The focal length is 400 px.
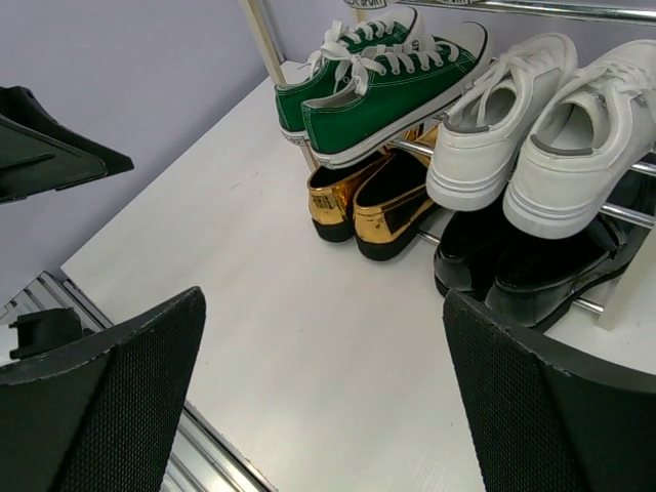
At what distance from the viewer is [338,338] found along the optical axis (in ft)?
1.762

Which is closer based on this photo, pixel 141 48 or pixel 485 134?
pixel 485 134

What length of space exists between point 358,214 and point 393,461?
0.953 ft

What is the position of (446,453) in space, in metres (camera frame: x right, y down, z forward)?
(0.127, 0.225, 0.431)

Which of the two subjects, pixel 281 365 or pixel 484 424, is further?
pixel 281 365

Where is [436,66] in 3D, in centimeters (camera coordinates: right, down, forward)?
(12.0, -20.2, 45.0)

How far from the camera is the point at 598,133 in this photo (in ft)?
0.971

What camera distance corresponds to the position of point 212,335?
1.943 ft

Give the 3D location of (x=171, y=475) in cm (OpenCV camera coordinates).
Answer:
(-19.6, 28.5, 49.4)

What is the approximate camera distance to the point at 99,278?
0.724 meters

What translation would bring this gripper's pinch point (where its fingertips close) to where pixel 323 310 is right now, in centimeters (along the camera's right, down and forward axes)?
(-0.6, 7.3, 41.7)

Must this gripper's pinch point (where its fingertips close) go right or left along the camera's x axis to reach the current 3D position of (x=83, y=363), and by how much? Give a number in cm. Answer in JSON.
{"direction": "left", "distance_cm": 4.5}

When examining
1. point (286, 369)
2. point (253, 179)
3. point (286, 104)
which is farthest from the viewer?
point (253, 179)

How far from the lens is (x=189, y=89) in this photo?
34.71 inches

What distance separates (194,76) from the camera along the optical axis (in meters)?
0.878

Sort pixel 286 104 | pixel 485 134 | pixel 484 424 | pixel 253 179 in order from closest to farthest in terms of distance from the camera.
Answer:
1. pixel 484 424
2. pixel 485 134
3. pixel 286 104
4. pixel 253 179

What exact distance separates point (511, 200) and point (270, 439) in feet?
1.271

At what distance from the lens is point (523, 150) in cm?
31.2

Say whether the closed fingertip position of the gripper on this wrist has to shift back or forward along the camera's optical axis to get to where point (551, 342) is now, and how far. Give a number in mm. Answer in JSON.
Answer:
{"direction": "back", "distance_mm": 56}

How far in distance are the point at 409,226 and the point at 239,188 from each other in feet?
1.163

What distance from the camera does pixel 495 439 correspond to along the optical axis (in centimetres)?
10.0

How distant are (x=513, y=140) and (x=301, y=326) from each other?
1.174 ft

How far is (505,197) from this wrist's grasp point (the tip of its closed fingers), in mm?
255

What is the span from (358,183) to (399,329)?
0.666ft

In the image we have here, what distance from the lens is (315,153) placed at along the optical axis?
43.4 cm

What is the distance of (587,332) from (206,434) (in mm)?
483

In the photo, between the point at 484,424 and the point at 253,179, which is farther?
the point at 253,179
